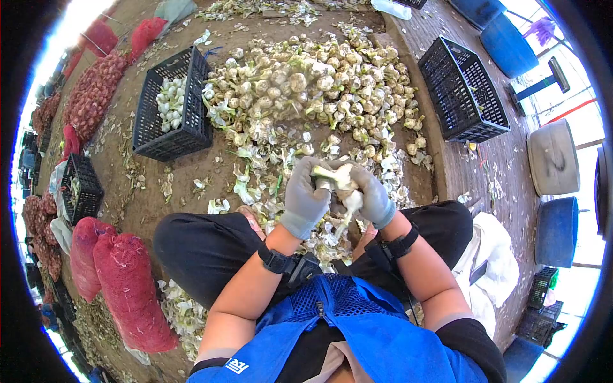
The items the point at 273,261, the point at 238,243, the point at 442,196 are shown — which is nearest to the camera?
the point at 273,261

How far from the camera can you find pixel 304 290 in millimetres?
338

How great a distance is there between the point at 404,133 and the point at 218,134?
0.813 m

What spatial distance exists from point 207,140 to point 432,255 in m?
0.821

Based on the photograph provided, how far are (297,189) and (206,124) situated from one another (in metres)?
0.645

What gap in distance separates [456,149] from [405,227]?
66.2 centimetres

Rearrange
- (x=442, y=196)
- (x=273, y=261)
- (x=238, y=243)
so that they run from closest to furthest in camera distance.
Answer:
1. (x=273, y=261)
2. (x=238, y=243)
3. (x=442, y=196)

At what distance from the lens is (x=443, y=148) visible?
682 millimetres

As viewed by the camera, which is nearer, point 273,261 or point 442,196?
point 273,261

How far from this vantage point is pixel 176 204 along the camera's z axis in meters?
0.706

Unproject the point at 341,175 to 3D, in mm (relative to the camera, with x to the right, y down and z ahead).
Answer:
(46, -28, 308)

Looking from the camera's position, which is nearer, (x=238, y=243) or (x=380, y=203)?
(x=380, y=203)

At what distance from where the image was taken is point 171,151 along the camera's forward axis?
0.658 m

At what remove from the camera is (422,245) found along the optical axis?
0.308 meters

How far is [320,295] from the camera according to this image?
32.2 centimetres

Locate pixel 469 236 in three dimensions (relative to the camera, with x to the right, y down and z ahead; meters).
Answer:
(0.350, 0.097, 0.324)

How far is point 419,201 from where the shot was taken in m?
0.774

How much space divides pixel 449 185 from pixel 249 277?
79.8 centimetres

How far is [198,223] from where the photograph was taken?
326mm

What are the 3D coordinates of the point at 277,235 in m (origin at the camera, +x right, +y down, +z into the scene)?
(-0.058, 0.069, 0.314)

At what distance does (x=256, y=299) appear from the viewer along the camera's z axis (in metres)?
0.293

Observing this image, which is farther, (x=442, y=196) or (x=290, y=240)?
(x=442, y=196)

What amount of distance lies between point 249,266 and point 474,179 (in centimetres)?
98.1
